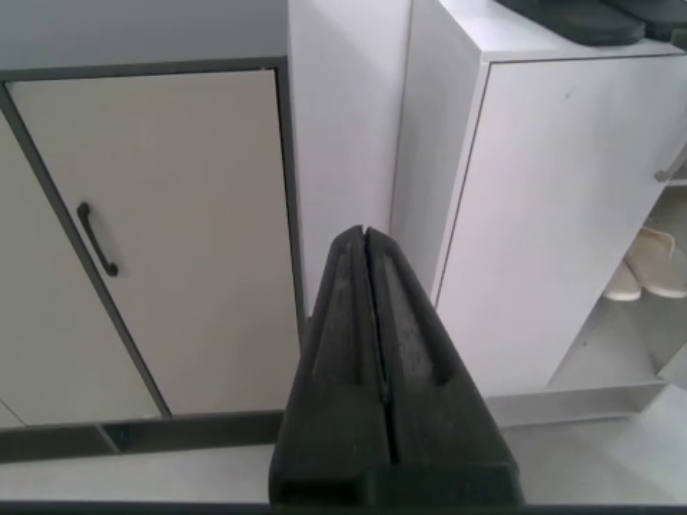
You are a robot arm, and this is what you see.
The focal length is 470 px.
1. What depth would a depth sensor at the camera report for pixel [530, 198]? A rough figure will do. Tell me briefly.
The picture puts pixel [530, 198] at a depth of 22 inches.
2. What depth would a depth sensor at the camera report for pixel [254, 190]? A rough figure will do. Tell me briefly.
The picture puts pixel [254, 190] at a depth of 21 inches.
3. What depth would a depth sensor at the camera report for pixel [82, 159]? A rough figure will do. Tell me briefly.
The picture puts pixel [82, 159] at a depth of 19 inches.
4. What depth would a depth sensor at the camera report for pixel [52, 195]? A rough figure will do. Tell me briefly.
The picture puts pixel [52, 195] at a depth of 20 inches.
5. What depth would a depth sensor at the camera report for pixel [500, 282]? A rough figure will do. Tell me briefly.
The picture puts pixel [500, 282] at a depth of 26 inches.
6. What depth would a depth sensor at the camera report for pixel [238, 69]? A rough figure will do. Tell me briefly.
The picture puts pixel [238, 69] at a depth of 17 inches.
